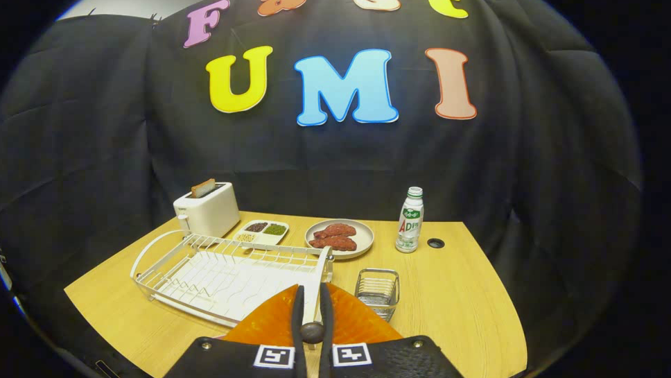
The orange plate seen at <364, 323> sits 0.090 meters from the camera.
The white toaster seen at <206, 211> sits 0.592 meters from the camera.
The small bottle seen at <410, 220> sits 0.549 meters from the camera.
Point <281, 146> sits 0.792 meters from the camera.
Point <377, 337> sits 0.077 meters from the camera.
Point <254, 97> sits 0.742 meters from the camera.
